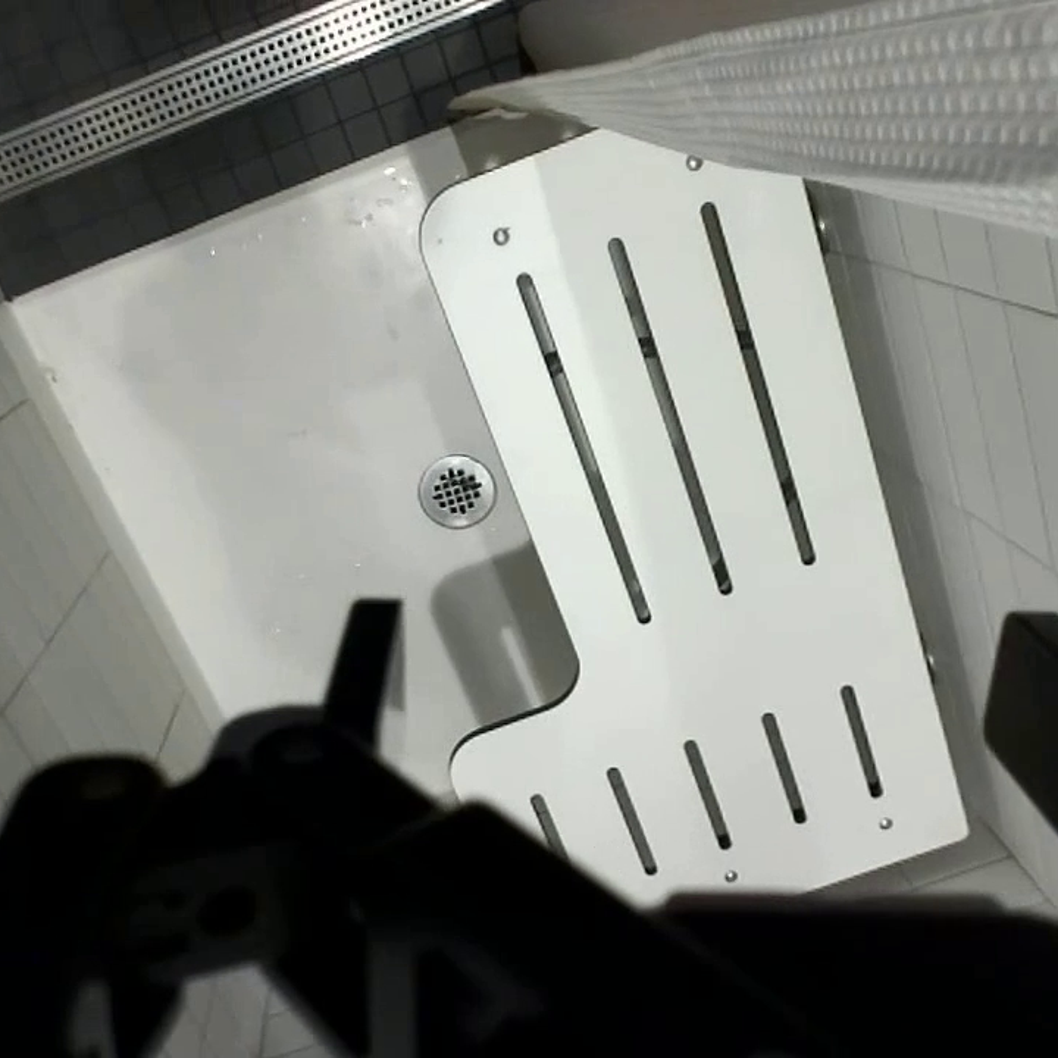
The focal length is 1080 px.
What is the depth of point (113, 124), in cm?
140.0
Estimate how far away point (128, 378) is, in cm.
148.6
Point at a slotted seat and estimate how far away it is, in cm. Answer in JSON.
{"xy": [758, 617], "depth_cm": 108.9}
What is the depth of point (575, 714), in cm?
113.9
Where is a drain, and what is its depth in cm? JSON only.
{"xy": [457, 492], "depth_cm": 156.6}
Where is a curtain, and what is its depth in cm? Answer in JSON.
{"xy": [1030, 118], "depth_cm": 29.4}
